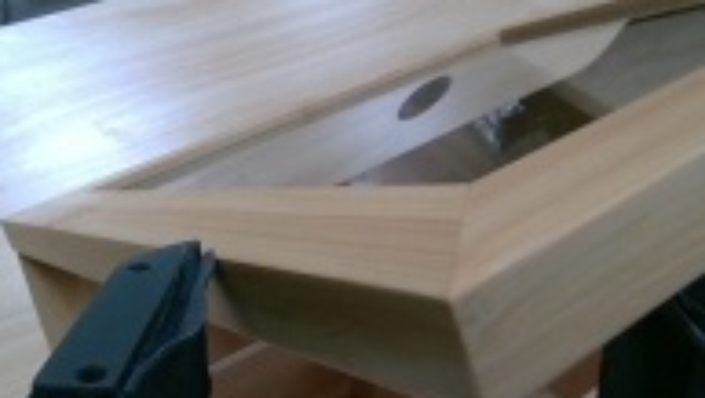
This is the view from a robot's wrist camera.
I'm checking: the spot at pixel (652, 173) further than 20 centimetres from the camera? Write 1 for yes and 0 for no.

0

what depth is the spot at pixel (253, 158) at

About 28.7 centimetres.

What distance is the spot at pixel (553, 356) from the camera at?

About 7.7 centimetres.

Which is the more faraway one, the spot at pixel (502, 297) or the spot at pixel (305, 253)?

The spot at pixel (305, 253).

